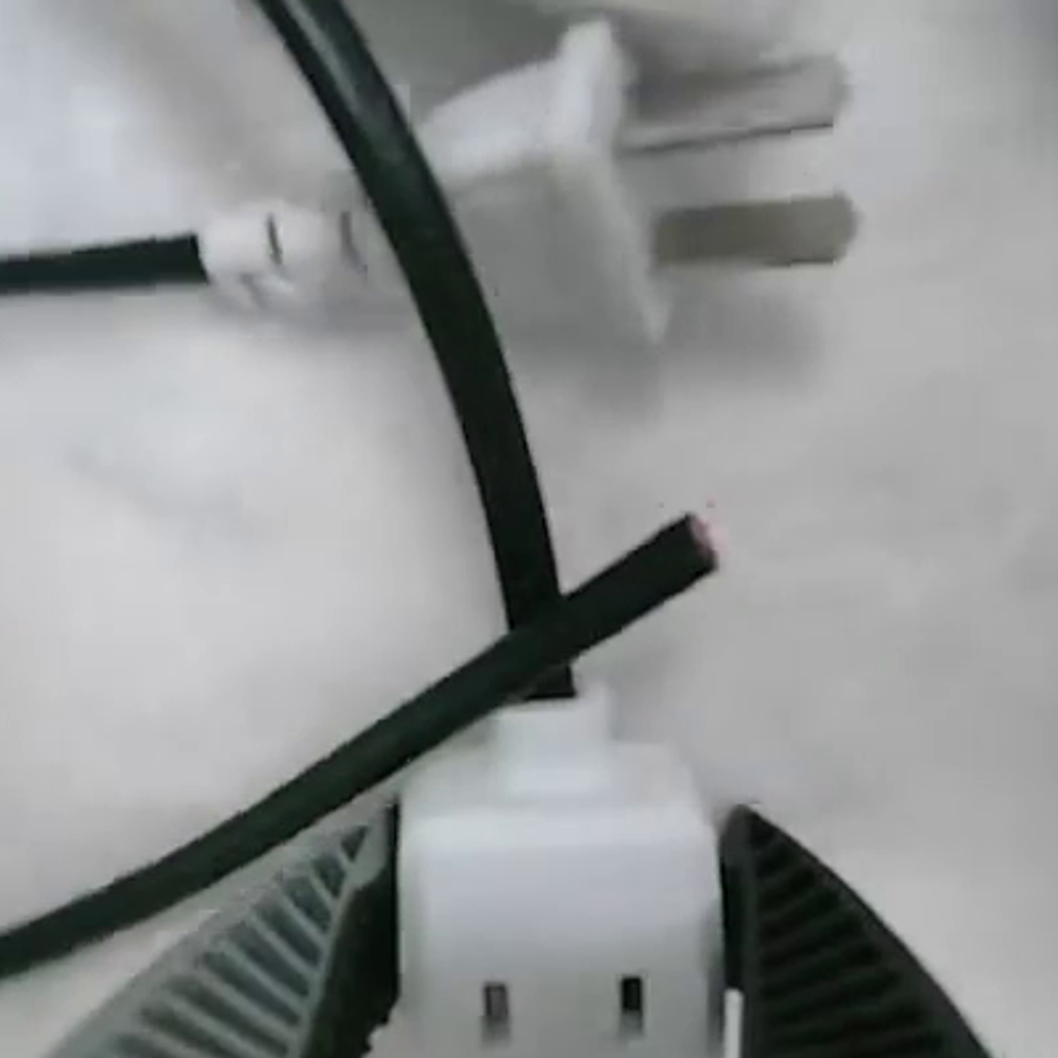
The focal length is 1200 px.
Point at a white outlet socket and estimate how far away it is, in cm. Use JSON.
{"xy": [562, 1048], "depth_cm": 11.3}
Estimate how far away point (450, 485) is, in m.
0.121
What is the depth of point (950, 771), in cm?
12.5
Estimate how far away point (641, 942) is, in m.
0.110
